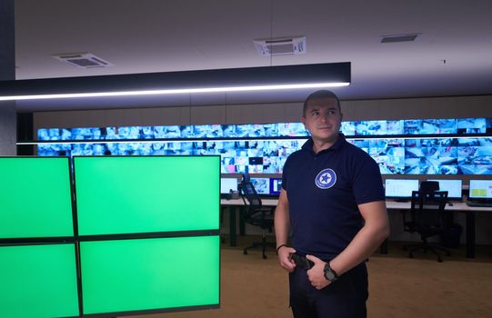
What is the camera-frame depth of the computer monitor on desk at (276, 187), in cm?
690.2
